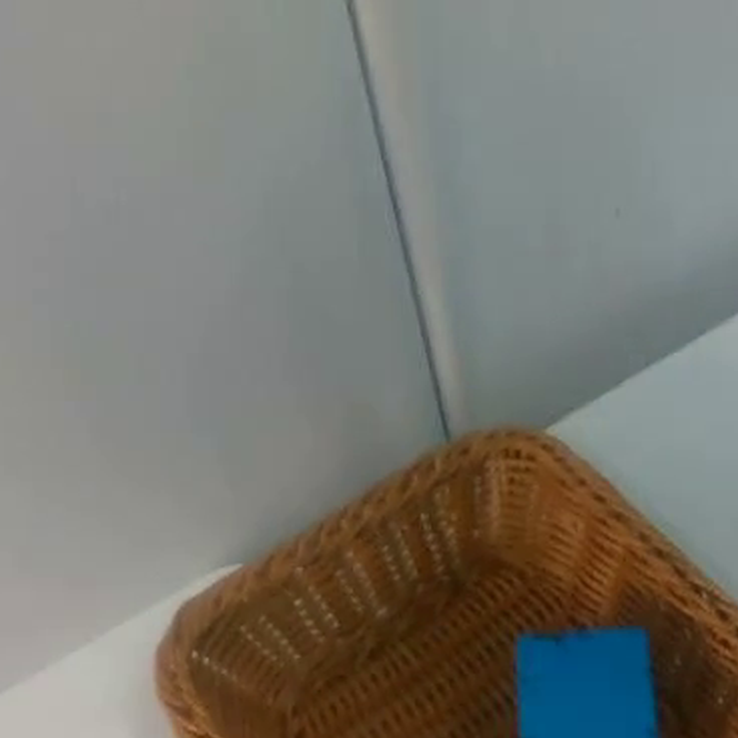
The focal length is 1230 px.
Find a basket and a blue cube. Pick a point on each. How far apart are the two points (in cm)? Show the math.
Basket: at (311, 664), depth ≈ 52.9 cm
Blue cube: at (588, 710), depth ≈ 44.8 cm
Offset across the image ≈ 11.1 cm
Depth offset = 52.9 - 44.8 = 8.1 cm
Straight-line distance = sqrt(offset across the image^2 + depth offset^2) = sqrt(11.1^2 + 8.1^2) = 13.7 cm
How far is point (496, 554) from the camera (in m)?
0.553
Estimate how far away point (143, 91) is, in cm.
41.9
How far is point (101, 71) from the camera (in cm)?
40.7
